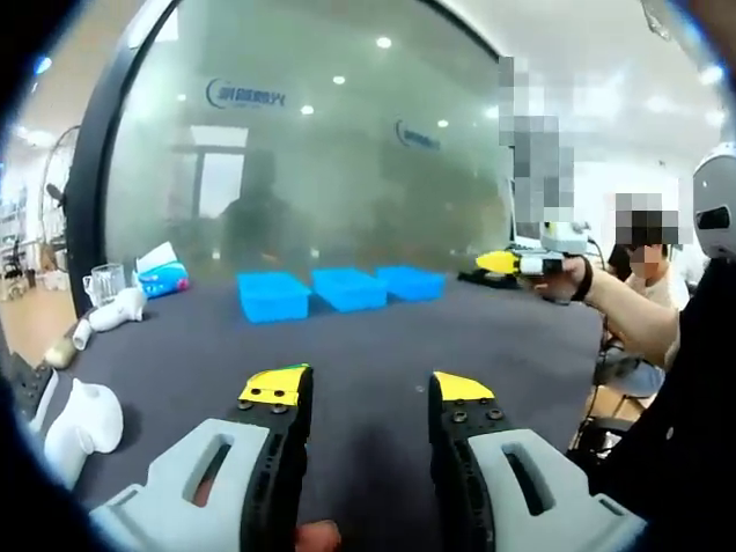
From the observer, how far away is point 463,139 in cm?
93.6

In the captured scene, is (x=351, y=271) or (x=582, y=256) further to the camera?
(x=351, y=271)

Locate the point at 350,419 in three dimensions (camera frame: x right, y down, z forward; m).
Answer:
(-0.017, 0.134, 0.201)

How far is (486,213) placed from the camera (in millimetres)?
1134

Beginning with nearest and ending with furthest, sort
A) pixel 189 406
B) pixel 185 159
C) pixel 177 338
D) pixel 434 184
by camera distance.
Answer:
pixel 189 406, pixel 177 338, pixel 185 159, pixel 434 184

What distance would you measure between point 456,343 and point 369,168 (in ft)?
1.976

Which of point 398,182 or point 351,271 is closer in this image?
point 351,271

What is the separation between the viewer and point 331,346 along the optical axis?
0.339m

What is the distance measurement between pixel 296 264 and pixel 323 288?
0.694ft

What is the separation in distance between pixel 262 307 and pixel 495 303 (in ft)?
1.809

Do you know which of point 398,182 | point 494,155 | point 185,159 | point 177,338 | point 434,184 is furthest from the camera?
point 494,155

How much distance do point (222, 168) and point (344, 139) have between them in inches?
14.60

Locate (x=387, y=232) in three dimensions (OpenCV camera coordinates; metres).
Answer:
(0.065, -0.150, 0.830)

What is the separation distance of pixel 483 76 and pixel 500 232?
941 millimetres

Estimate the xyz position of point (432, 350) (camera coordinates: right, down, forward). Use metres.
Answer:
(0.095, 0.111, 0.346)

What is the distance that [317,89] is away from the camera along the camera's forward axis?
57.7 centimetres

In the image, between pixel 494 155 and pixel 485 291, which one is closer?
pixel 485 291

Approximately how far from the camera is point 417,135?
0.805m

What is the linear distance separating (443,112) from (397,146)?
334mm

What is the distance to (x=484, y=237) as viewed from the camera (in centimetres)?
115.9

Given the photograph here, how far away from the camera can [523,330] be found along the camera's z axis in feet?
1.359

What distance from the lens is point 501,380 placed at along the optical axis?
10.23 inches

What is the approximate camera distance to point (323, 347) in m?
0.335
